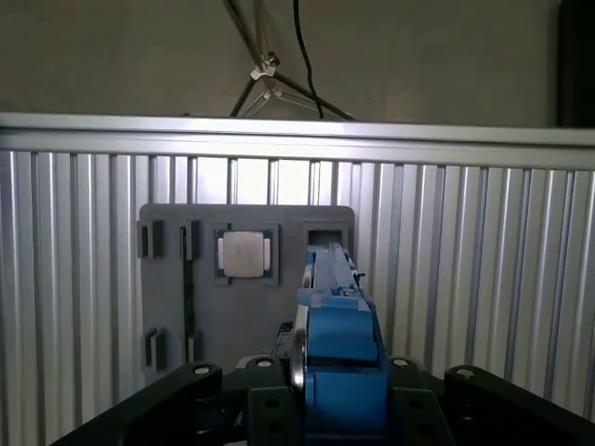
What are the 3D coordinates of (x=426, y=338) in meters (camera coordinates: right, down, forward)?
(0.125, 0.111, 0.355)

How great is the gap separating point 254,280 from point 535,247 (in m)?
0.270

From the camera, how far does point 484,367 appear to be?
35.5 centimetres

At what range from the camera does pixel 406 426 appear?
7.8 cm

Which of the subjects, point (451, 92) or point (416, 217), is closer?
point (416, 217)

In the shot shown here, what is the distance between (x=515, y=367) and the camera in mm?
354

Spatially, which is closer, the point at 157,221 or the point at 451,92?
the point at 157,221

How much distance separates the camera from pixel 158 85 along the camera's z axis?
1144 mm

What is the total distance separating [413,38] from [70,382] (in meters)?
1.197

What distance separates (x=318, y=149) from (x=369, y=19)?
970 mm

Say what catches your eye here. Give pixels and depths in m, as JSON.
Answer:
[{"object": "disk", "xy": [299, 346], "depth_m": 0.108}, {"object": "small square silver chip", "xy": [244, 253], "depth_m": 0.335}]

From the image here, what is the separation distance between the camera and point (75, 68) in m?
1.161

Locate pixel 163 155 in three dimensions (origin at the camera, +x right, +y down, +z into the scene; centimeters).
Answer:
(-13.2, -6.8, 35.3)

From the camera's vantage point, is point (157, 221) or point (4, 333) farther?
point (4, 333)

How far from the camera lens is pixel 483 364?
1.163 feet

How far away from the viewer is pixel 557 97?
3.613 ft

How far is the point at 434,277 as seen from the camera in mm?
352
